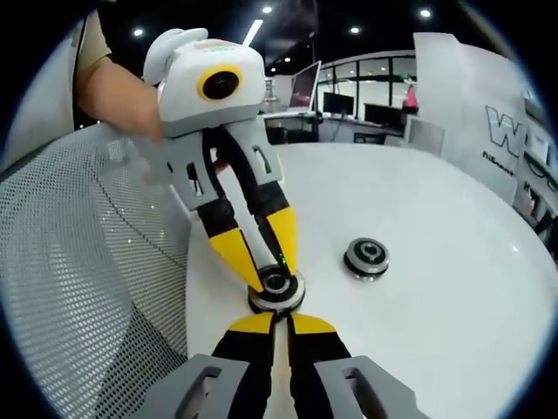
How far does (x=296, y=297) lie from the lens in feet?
0.399

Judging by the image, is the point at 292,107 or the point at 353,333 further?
the point at 292,107

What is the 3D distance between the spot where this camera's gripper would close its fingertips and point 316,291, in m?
0.031

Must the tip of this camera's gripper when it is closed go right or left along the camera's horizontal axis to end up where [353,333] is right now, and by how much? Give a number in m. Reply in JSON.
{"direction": "right", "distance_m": 0.049}

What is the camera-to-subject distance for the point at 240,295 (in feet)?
0.465

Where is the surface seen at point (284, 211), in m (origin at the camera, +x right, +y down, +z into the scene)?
(0.002, -0.006, 0.129)

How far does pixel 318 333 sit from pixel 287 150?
502 mm

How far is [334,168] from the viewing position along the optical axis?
0.380 metres

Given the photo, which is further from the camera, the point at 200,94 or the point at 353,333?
the point at 353,333

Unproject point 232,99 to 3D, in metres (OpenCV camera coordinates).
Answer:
(-0.028, -0.069, 0.087)

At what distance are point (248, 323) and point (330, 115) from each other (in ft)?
7.743

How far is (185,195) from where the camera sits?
0.108 meters

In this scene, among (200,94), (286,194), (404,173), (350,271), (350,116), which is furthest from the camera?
(350,116)

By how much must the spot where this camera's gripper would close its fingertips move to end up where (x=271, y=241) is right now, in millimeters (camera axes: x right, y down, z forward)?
(-11, -46, 10)

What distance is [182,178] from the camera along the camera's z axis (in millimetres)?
107

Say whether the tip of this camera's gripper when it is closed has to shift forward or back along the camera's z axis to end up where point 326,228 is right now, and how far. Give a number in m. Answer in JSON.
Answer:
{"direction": "forward", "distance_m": 0.086}

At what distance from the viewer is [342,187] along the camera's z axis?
303mm

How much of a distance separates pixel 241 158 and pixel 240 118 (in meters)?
0.030

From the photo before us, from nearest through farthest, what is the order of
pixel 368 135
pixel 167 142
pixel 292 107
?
pixel 167 142
pixel 292 107
pixel 368 135

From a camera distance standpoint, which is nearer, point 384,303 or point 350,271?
point 384,303

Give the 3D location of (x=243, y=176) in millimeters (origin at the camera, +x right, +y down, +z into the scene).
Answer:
(-28, -33, 133)

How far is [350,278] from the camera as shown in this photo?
0.152m

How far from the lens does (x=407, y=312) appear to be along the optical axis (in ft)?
0.378

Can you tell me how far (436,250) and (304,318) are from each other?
19.5cm

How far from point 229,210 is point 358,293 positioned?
12.2cm

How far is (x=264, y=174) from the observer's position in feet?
0.425

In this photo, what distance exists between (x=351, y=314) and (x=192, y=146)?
16.9cm
